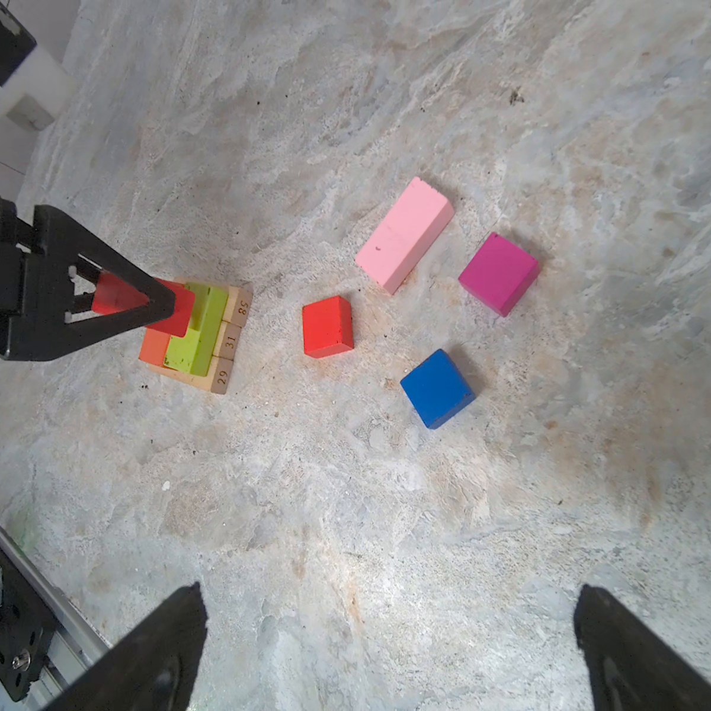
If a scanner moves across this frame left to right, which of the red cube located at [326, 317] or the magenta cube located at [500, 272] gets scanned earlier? the red cube
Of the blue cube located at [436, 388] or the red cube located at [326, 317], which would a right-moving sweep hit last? the blue cube
